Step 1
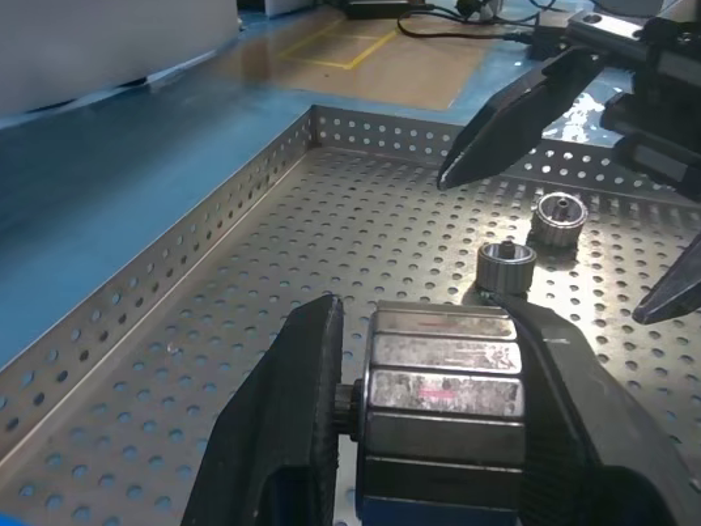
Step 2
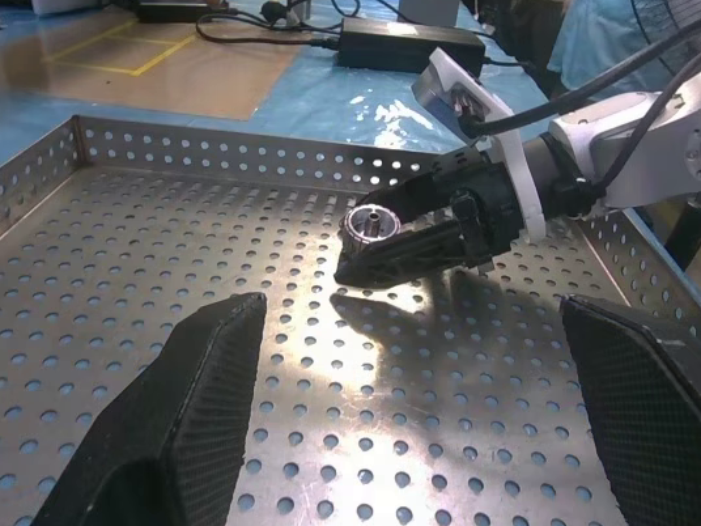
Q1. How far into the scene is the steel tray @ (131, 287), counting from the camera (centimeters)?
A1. 27.9

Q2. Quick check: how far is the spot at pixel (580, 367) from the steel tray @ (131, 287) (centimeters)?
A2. 24.4

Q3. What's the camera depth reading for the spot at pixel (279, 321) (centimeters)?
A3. 26.6

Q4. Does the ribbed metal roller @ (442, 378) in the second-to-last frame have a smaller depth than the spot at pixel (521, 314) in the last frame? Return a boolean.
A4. True

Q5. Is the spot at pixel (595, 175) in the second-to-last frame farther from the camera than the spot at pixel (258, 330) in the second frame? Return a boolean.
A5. True

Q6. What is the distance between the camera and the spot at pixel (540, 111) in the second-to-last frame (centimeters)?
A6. 17.0

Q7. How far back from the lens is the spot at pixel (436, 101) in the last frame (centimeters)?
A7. 29.4

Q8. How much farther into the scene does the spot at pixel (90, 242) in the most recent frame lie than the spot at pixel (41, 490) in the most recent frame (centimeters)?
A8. 12.9

